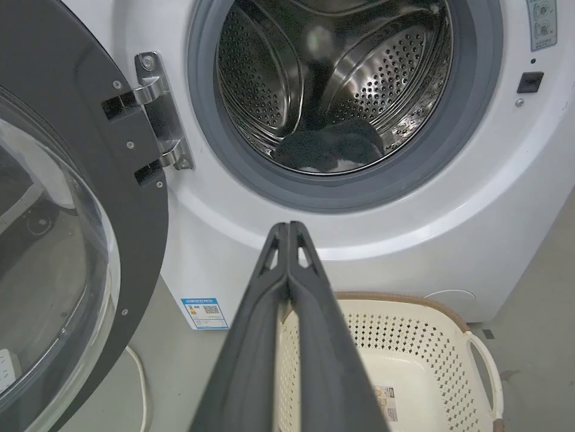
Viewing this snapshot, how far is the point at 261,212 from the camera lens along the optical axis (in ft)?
1.423

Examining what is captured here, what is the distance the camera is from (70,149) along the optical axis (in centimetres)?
24.7

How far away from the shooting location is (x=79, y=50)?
0.231m

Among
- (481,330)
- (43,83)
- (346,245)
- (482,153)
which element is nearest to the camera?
(43,83)

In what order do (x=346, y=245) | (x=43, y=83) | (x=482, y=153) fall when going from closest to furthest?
(x=43, y=83) → (x=482, y=153) → (x=346, y=245)

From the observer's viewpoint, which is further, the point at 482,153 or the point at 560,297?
the point at 560,297

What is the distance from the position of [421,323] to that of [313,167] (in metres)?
0.328

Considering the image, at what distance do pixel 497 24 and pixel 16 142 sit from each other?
0.440 m

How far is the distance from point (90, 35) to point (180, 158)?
162 mm

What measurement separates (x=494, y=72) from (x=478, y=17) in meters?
0.061

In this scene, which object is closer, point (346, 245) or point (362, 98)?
point (346, 245)

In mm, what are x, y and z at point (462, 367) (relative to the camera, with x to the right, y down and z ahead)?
(262, 228, 437)

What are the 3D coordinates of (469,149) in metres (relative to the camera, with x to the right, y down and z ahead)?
(0.226, -0.083, 0.358)

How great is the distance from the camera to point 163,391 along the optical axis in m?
0.561

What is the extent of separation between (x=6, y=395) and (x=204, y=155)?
12.22 inches

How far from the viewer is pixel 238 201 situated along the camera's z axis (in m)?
0.422

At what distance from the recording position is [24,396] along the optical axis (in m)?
0.252

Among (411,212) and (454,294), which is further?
(454,294)

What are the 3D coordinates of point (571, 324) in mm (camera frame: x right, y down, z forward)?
(571, 220, 568)

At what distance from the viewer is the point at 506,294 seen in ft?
1.666

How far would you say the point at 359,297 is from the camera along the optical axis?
504mm

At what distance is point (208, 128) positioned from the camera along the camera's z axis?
351 millimetres

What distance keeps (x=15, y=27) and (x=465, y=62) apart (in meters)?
0.408
